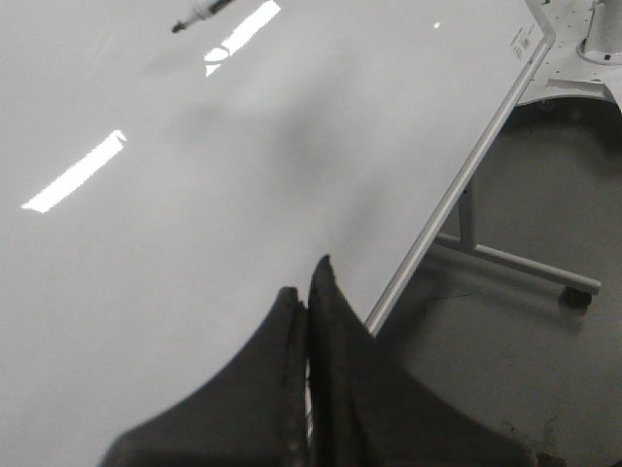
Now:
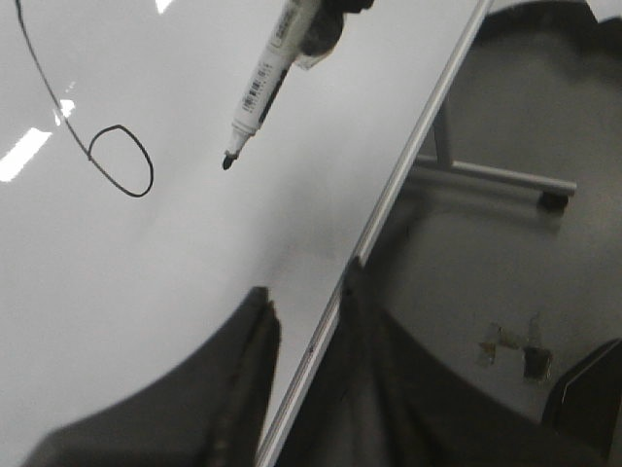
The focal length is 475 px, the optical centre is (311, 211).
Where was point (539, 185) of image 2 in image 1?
[562, 279]
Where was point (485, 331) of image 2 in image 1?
[497, 427]
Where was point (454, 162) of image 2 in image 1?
[477, 245]
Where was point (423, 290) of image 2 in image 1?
[434, 374]
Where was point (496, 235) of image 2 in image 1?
[515, 326]
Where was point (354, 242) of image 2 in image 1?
[368, 312]
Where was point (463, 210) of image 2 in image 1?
[482, 295]
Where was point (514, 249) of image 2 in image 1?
[533, 343]
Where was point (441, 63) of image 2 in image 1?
[471, 145]
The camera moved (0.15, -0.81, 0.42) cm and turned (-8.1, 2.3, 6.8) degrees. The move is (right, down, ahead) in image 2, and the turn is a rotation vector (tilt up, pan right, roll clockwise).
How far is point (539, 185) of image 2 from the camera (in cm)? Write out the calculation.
In image 1: (562, 279)
Lens distortion: small
Corrected for the turn = (562, 279) rotated by (8.1, -2.3, -6.8) degrees = (539, 183)
Parallax in y = 183 - 185 = -2 px, too small to triangulate
Depth by eye: about 119.2 cm
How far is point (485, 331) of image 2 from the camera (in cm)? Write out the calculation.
In image 1: (497, 427)
Lens distortion: small
Corrected for the turn = (497, 427) rotated by (8.1, -2.3, -6.8) degrees = (486, 327)
Parallax in y = 327 - 331 = -4 px, too small to triangulate
Depth by eye: about 107.6 cm
